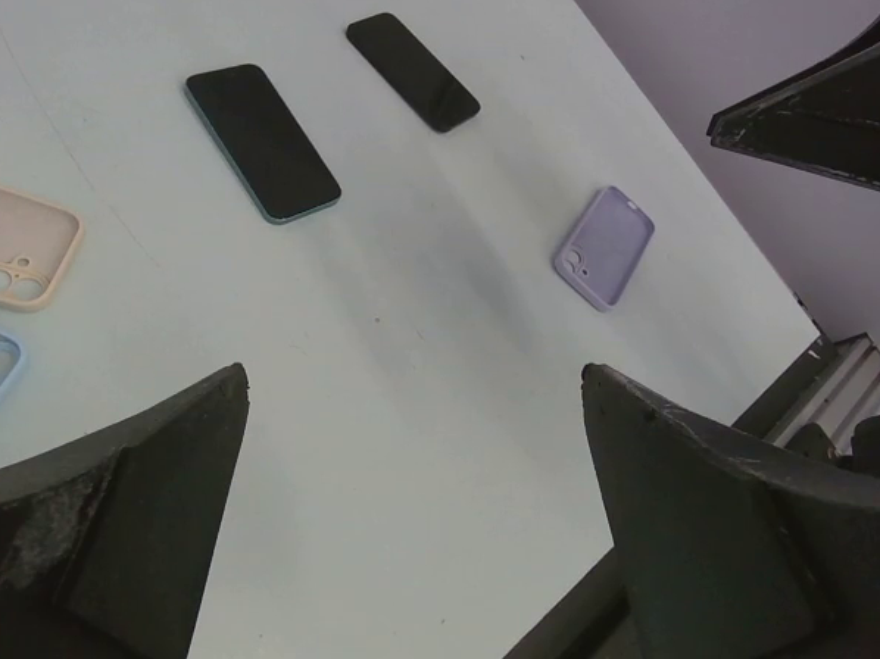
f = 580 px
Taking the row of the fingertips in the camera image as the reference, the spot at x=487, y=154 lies above it.
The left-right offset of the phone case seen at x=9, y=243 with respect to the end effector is 26 cm to the left.
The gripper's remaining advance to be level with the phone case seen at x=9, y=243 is 18 cm.
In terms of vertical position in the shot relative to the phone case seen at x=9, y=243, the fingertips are further down.
